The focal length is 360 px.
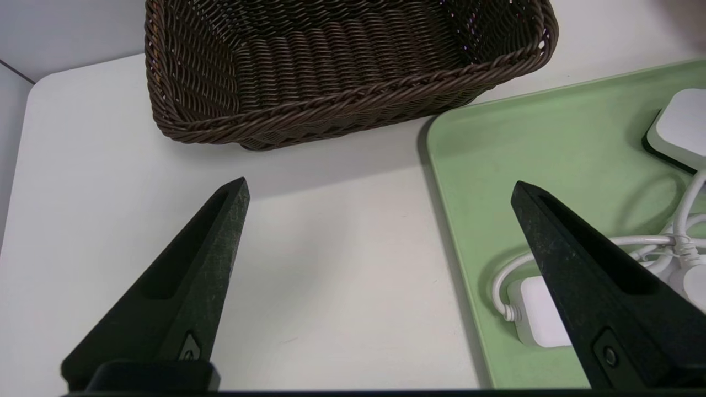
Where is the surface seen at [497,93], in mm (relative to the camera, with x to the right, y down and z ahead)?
(141, -105, 345)

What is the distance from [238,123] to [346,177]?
0.385 feet

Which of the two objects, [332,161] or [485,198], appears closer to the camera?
[485,198]

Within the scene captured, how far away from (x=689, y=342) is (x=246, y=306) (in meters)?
0.291

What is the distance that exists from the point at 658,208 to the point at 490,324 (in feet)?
0.567

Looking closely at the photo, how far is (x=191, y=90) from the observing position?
11.58 inches

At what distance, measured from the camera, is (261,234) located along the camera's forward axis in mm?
324

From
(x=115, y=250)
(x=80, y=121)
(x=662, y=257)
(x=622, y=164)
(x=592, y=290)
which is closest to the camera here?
(x=592, y=290)

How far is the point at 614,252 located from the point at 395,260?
22.2 cm

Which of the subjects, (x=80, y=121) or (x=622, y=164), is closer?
(x=622, y=164)

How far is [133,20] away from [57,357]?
33.7cm

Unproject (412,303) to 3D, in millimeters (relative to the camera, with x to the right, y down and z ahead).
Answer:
(49, 84, 290)

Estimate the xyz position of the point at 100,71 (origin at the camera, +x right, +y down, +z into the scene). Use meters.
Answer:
(-0.297, -0.152, 0.414)

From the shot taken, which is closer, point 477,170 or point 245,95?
point 477,170

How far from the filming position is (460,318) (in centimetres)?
28.2

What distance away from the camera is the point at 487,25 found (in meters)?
0.307

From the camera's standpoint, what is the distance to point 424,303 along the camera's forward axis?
0.948ft

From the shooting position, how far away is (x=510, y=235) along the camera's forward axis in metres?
0.297

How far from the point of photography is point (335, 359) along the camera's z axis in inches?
11.11

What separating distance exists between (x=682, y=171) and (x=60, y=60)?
0.642 meters

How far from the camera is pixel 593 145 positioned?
31.5cm

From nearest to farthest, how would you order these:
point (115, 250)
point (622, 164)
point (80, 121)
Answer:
1. point (622, 164)
2. point (115, 250)
3. point (80, 121)

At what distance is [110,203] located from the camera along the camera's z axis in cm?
35.3
